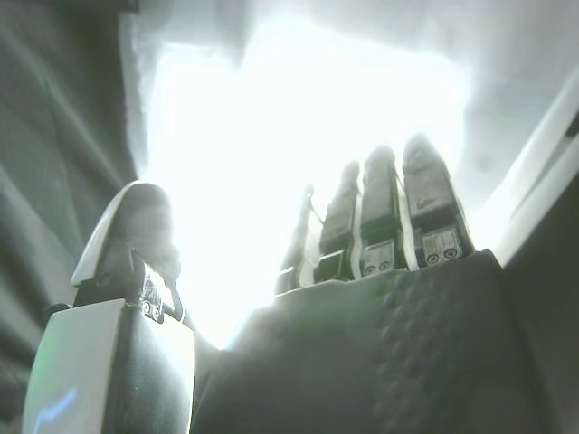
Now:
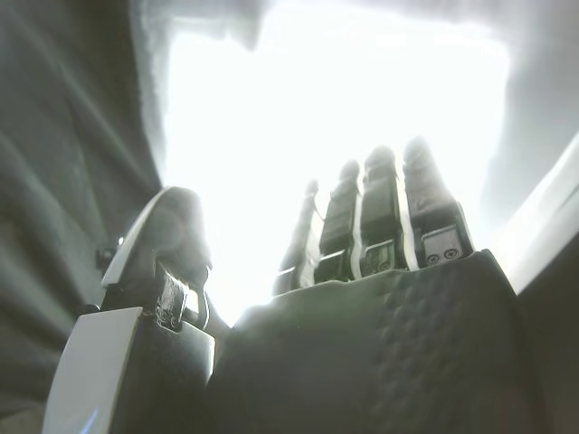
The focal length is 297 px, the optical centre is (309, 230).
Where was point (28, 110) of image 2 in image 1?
[12, 123]
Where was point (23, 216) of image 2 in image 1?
[0, 228]
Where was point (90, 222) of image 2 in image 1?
[68, 236]
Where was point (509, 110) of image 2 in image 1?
[467, 135]
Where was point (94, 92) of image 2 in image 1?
[81, 108]
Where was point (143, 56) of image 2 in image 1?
[131, 75]
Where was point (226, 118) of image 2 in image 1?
[211, 136]
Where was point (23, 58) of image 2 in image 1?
[11, 73]
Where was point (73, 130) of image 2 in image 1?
[57, 144]
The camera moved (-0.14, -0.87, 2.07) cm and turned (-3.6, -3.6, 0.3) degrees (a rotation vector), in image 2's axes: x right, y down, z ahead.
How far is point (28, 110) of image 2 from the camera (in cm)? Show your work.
Match in image 1: (12, 123)
Lens distortion: too large to triangulate
Estimated depth ≈ 46.9 cm
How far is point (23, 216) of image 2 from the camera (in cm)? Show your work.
Match in image 1: (0, 228)
Lens distortion: too large to triangulate
Estimated depth ≈ 53.6 cm
